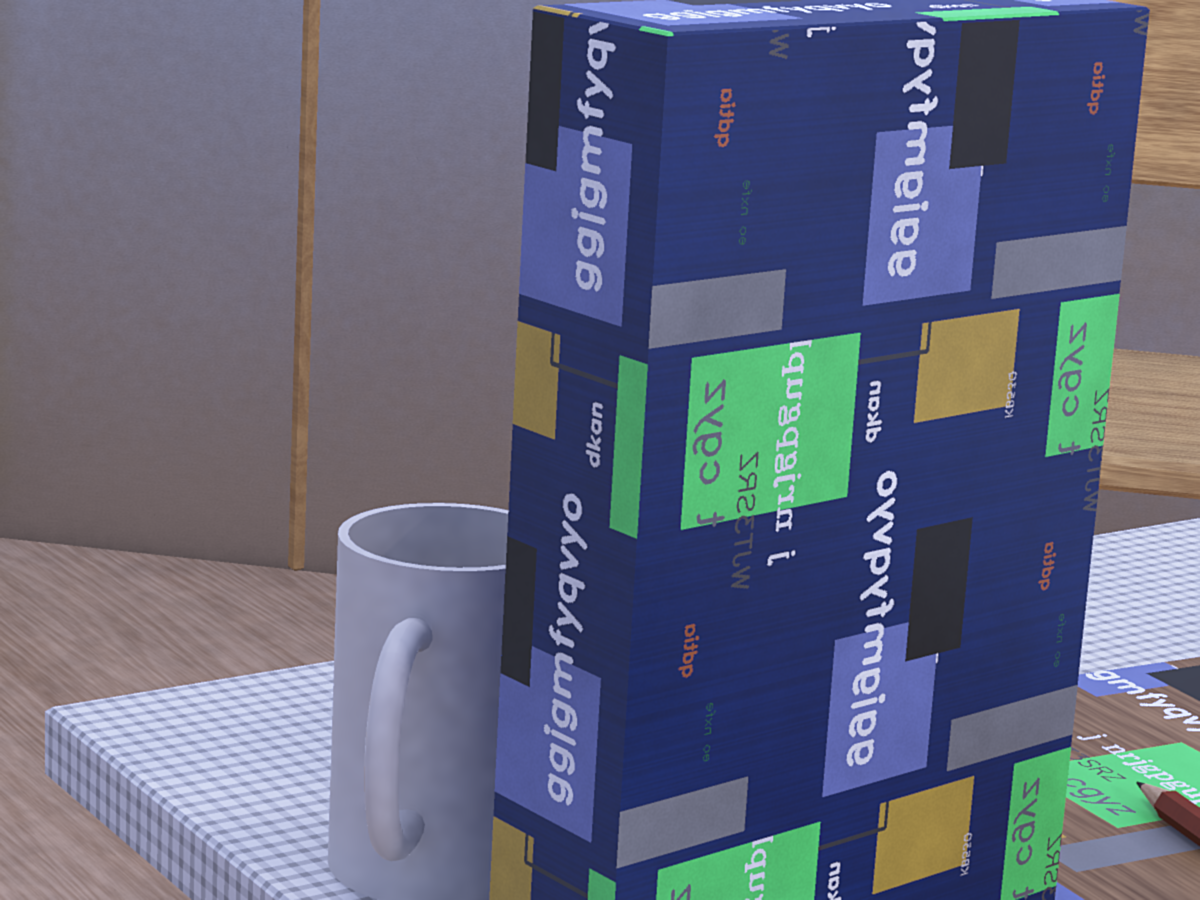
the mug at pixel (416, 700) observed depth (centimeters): 85.3
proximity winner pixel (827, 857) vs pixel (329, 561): pixel (827, 857)
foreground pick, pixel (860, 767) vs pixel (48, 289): pixel (860, 767)
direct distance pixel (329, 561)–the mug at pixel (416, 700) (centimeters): 260.4
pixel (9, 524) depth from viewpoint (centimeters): 350.2
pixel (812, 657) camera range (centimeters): 79.1
